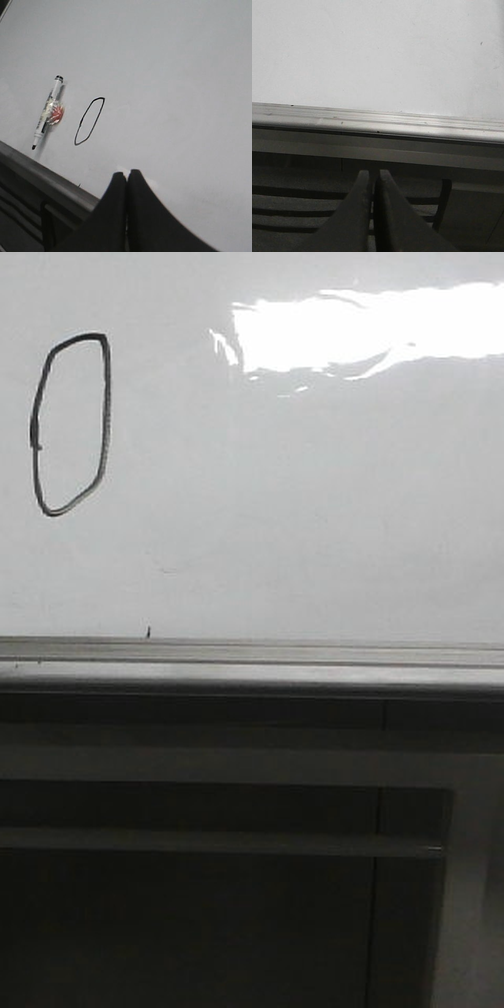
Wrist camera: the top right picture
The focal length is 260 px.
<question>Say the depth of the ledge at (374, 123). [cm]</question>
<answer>23.6</answer>
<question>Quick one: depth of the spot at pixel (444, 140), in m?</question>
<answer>0.239</answer>
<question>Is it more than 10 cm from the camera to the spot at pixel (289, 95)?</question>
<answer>yes</answer>
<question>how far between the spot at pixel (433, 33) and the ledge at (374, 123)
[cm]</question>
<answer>9.8</answer>
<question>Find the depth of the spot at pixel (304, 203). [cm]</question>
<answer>36.1</answer>
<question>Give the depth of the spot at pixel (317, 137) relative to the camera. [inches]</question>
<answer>9.7</answer>
